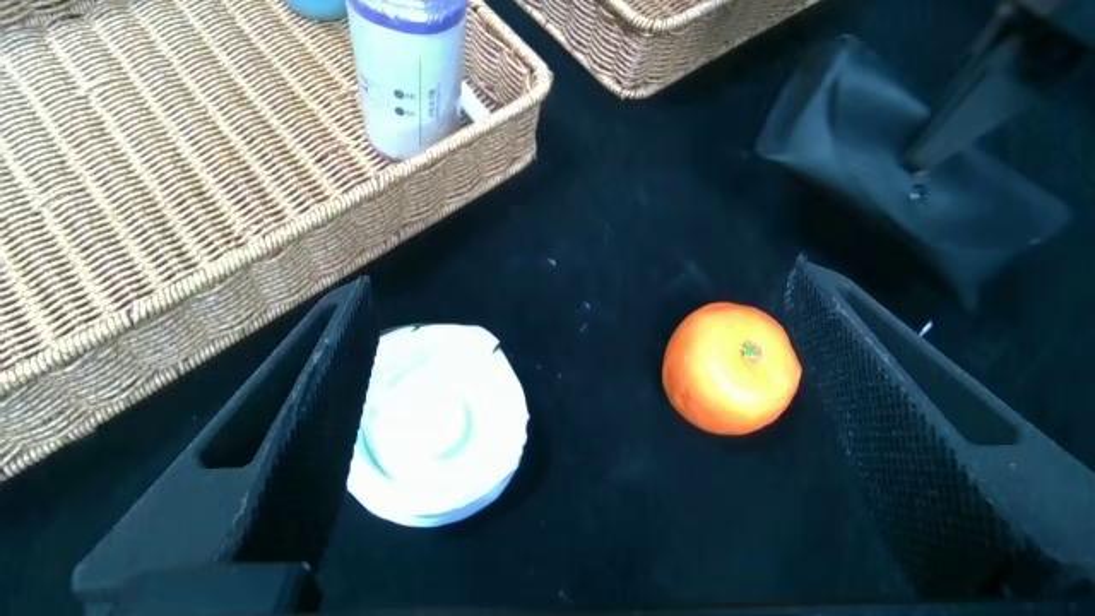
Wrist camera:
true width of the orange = 7.1 cm.
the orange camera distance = 29.5 cm.
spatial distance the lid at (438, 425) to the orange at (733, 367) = 15.8 cm.
